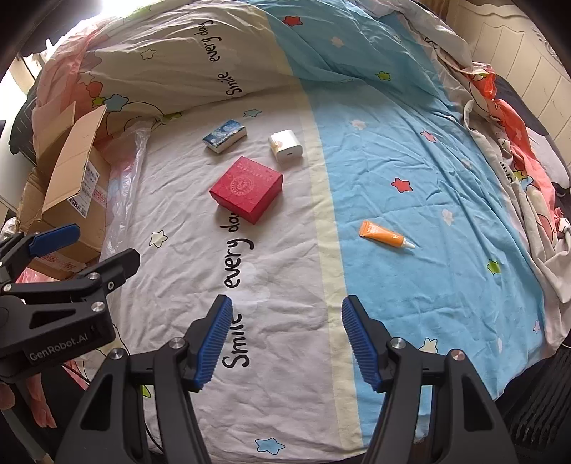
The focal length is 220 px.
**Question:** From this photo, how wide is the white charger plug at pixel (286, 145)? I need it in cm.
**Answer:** about 4.2 centimetres

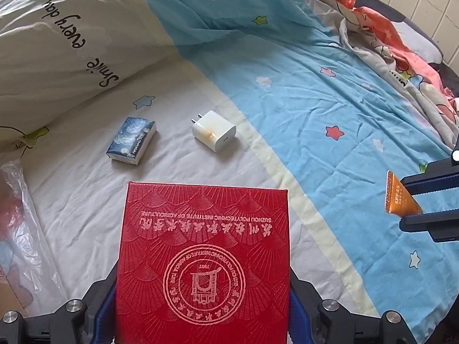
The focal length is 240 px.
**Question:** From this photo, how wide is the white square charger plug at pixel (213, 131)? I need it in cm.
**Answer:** about 4.9 centimetres

